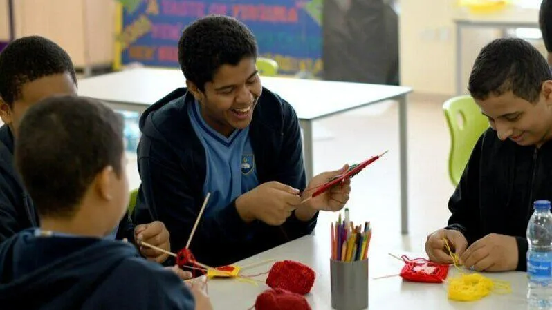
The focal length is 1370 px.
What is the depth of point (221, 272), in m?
2.98
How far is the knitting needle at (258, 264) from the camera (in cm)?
306.3
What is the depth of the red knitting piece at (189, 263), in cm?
285.5
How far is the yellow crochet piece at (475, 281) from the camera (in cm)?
285.5
